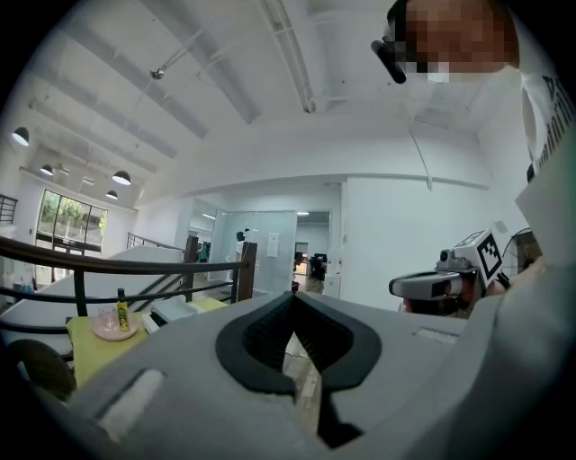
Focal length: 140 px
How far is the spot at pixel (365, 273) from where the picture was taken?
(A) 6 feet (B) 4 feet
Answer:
B
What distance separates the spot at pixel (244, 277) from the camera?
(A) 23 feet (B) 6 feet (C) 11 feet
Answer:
B
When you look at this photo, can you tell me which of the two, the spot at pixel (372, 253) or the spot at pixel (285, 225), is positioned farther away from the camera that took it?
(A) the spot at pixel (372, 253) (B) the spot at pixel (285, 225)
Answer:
B
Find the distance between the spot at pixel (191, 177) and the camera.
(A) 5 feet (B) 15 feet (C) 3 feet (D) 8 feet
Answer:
D
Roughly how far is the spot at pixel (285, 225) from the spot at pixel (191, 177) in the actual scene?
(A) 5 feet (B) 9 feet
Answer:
B
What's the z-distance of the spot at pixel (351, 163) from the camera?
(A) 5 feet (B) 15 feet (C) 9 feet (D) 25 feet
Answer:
A
